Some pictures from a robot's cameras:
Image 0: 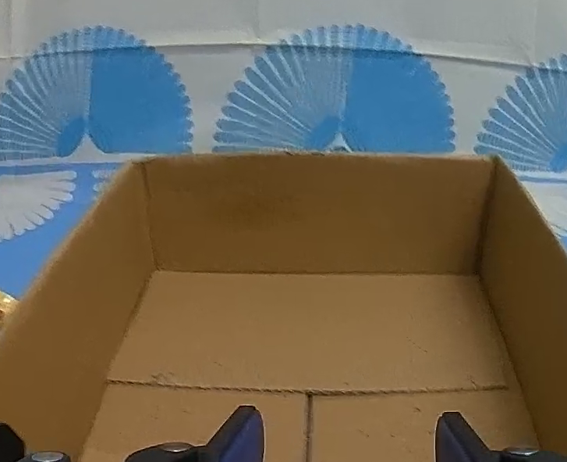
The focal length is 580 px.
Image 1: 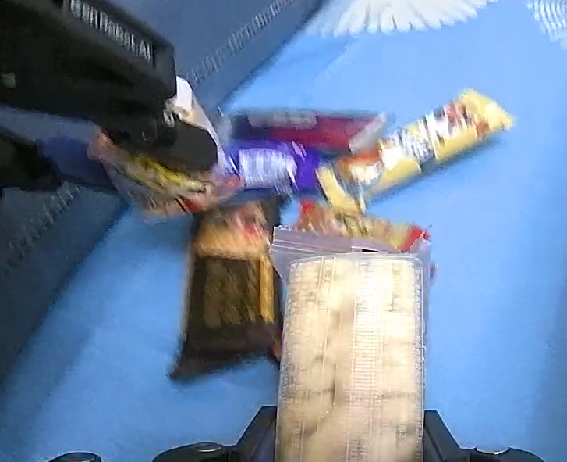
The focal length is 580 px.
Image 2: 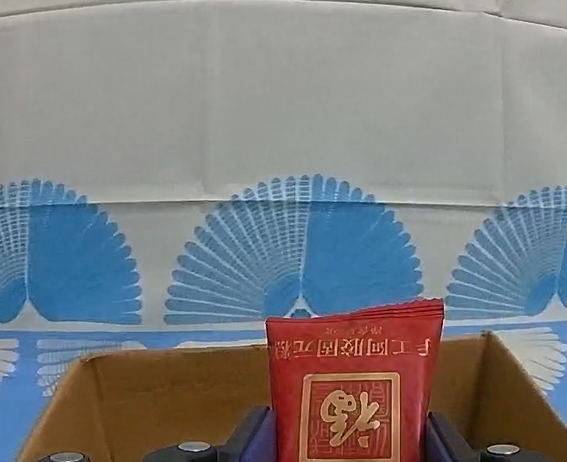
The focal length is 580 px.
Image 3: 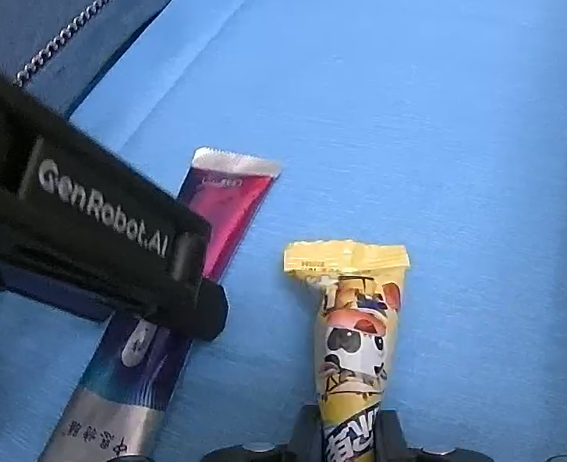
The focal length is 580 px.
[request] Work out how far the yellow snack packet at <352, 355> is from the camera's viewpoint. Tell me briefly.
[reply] The depth is 0.14 meters.
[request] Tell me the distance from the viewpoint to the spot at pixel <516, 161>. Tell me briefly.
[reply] Roughly 0.23 meters.
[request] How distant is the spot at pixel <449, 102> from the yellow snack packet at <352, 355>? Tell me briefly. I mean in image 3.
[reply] Straight line: 0.16 meters.
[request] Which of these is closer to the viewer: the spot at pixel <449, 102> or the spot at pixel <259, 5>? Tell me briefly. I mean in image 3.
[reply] That would be the spot at pixel <449, 102>.
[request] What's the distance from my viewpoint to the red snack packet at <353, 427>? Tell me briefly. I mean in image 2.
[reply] The depth is 0.14 meters.
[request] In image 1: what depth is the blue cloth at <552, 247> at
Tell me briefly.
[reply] 0.28 meters, roughly.
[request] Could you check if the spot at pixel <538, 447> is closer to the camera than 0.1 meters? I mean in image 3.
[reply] no
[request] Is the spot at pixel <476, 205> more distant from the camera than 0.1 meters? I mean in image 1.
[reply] yes
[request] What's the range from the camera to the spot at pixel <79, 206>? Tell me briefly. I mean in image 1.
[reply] Looks like 0.33 meters.
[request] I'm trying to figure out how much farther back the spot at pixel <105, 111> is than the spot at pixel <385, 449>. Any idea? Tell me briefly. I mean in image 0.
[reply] The gap is 0.36 meters.
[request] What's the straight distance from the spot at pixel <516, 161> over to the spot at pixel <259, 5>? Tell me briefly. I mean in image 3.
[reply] Somewhere around 0.19 meters.
